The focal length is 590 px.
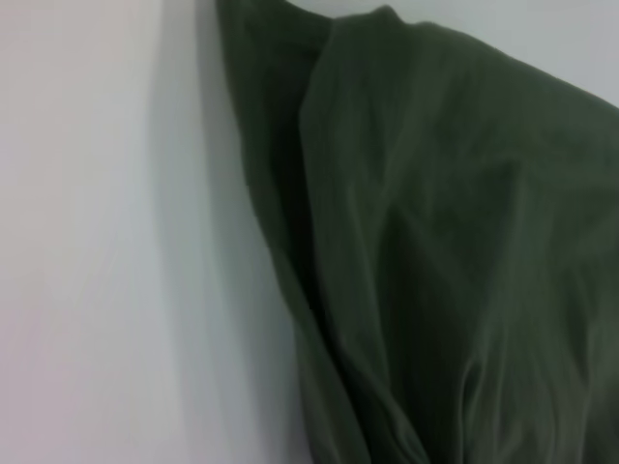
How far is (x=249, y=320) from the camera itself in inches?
8.17

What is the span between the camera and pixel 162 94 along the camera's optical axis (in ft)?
0.670

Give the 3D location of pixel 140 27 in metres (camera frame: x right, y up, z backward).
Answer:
(-0.056, 0.072, -0.205)

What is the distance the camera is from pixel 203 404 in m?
0.193

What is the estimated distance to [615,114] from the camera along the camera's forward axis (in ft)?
1.139

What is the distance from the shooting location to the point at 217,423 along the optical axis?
195 millimetres

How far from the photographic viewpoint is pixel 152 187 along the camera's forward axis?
0.196 metres

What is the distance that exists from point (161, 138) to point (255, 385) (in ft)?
0.298

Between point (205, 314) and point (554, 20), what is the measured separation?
0.283 m

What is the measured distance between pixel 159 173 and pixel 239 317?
5.7cm

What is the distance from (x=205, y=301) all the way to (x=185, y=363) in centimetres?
2.2

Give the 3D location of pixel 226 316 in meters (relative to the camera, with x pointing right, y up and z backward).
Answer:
(-0.026, -0.028, -0.203)

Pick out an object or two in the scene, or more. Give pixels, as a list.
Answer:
- shirt [435,243]

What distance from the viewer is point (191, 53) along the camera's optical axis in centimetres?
21.4

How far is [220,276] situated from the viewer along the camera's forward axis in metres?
0.204
